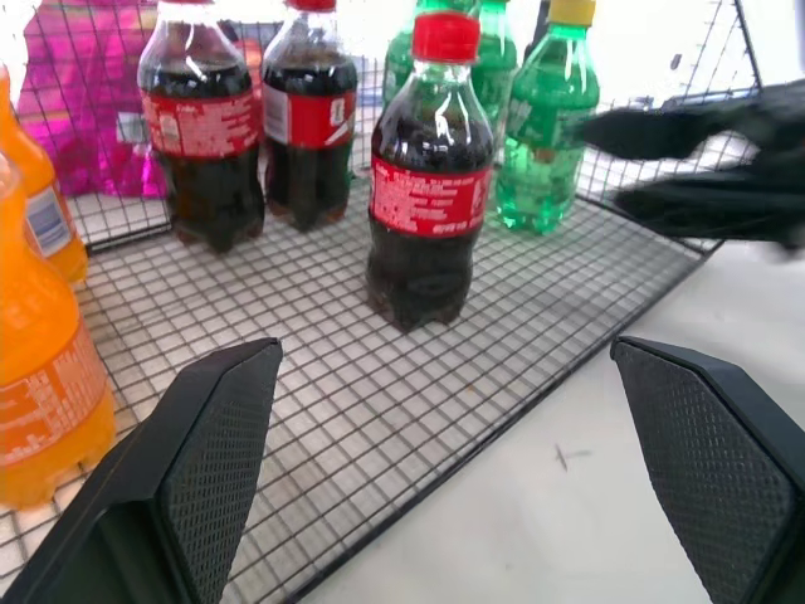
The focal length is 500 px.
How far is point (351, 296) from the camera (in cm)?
31.0
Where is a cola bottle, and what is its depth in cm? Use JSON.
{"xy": [203, 112], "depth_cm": 26.8}
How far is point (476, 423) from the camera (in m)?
0.242
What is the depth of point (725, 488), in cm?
6.9
